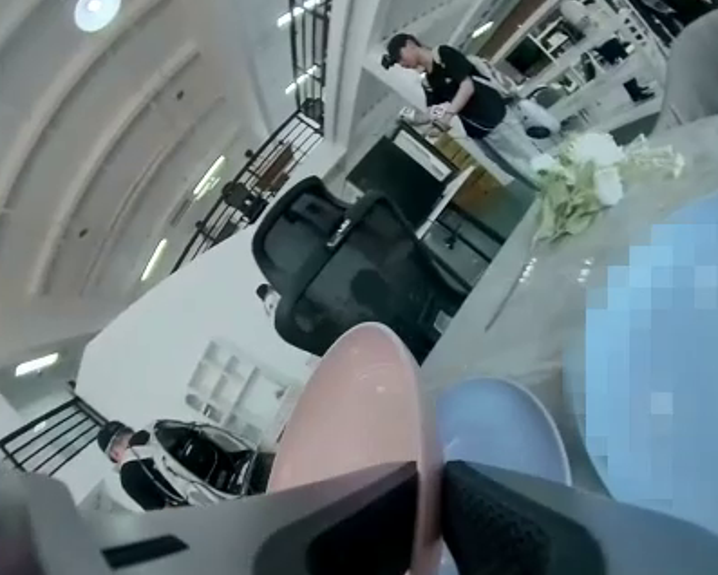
If I drew a straight line from the surface at (239, 402) to the surface at (225, 369), how long would it be? Reply in plain English. Answer: They're about 0.45 meters apart.
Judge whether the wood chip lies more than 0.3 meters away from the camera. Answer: I can't see the wood chip here.
